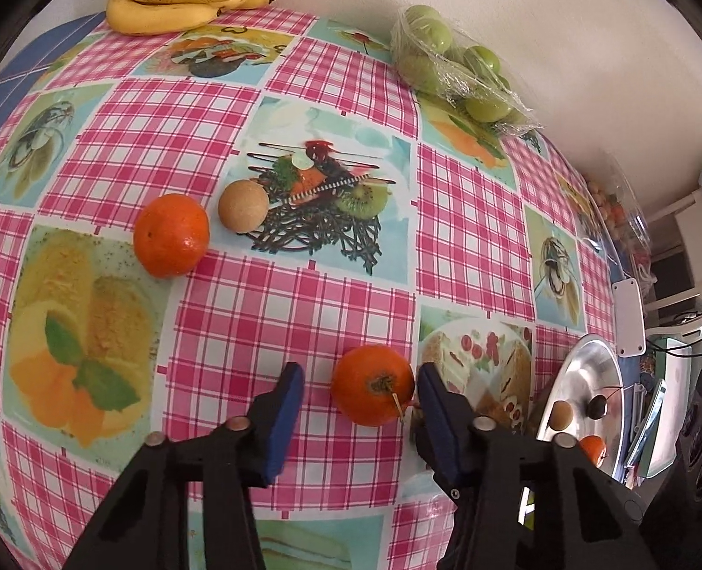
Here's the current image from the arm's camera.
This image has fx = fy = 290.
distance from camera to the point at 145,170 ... 124 millimeters.
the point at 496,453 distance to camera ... 61 millimeters.
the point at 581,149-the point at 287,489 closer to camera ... The point at 287,489.
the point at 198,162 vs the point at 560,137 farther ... The point at 560,137.
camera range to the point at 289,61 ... 185 millimeters.
